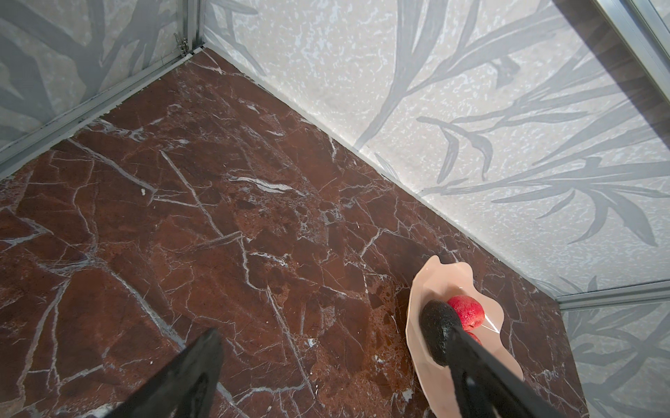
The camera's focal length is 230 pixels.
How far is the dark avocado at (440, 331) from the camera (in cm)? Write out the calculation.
Physical size ≈ 6.3 cm
Opposite edges: (424, 338), (461, 324)
Apparent size = sqrt((461 - 424)^2 + (338 - 324)^2) = 40 px
Depth = focal length * physical size / apparent size = 230 * 6.3 / 40 = 36.2 cm
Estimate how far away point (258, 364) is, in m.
0.276
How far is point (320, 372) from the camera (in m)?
0.305
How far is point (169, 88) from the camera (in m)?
0.365
